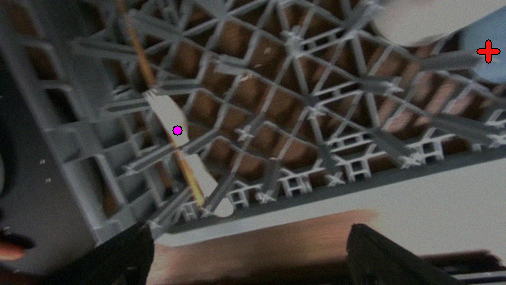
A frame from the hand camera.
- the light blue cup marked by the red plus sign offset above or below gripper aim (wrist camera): Up: 0.057 m.
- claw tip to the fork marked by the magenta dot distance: 0.190 m.
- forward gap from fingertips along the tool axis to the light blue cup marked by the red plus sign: 0.093 m.
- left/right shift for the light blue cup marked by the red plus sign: Right: 0.145 m.
